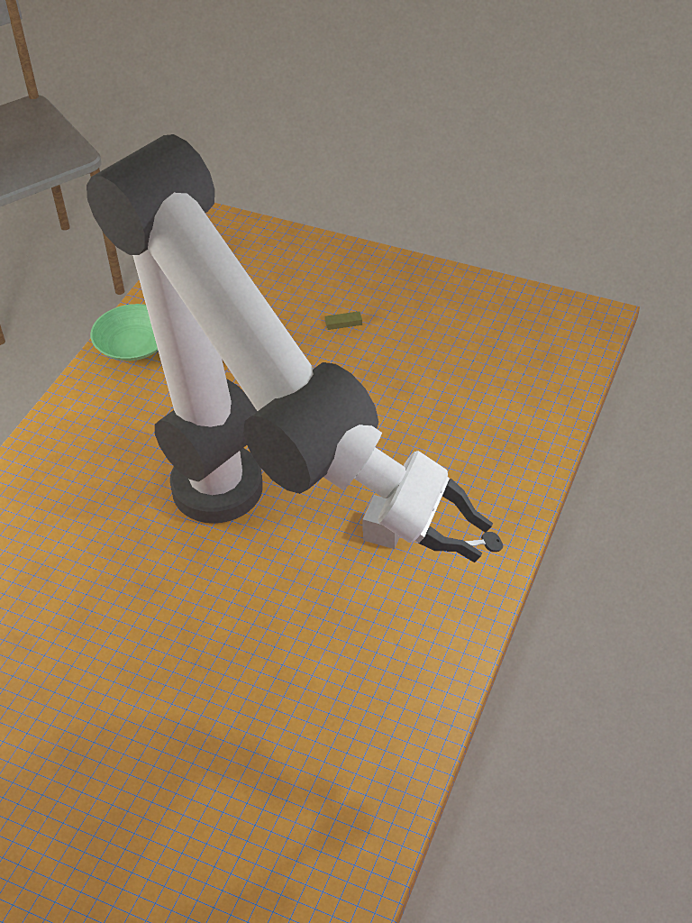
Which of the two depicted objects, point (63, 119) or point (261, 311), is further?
point (63, 119)

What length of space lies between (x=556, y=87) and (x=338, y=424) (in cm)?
327.5

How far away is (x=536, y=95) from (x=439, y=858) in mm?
2814

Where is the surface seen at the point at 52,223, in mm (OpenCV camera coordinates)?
(-926, -753, 3779)

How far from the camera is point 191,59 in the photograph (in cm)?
443.0

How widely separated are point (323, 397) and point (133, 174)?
35.2cm

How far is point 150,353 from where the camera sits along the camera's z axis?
198.4 cm

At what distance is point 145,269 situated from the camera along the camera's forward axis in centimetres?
148.7

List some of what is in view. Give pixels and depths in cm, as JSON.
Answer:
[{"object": "key", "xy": [488, 542], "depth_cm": 138.7}, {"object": "block", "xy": [343, 320], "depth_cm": 205.5}]

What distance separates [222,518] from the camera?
1.766 metres

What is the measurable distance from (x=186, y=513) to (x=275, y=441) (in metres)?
0.493

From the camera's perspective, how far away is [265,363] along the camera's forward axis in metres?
1.347

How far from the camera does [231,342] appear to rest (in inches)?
53.69

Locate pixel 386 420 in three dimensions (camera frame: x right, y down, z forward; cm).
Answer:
(6.5, -6.5, 191.1)

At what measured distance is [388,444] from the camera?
1875 millimetres

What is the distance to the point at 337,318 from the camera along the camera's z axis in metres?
2.058

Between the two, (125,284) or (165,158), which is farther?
(125,284)

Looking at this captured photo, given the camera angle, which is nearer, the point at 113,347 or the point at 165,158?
the point at 165,158
